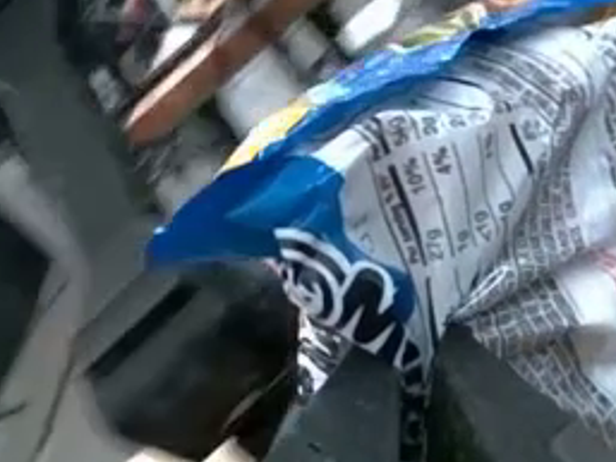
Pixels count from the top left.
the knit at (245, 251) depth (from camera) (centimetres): not in view
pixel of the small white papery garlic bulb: not found
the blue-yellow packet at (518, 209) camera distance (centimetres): 10.7
